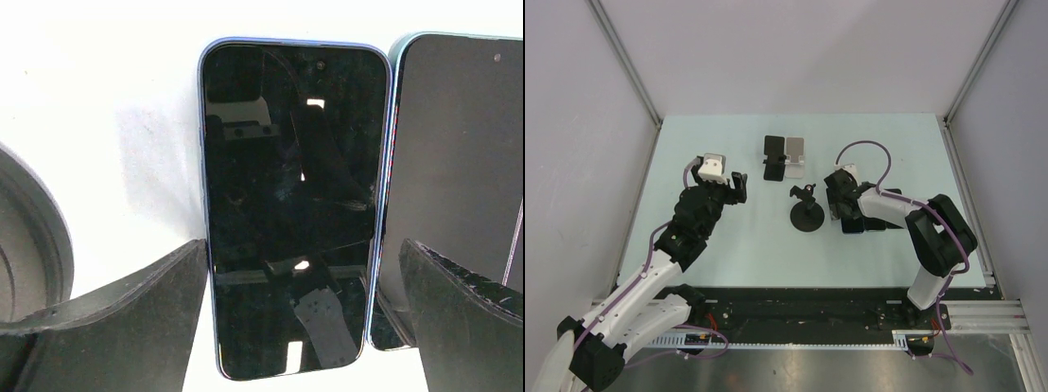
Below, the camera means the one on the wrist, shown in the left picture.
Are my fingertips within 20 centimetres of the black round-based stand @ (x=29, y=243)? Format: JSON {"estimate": true}
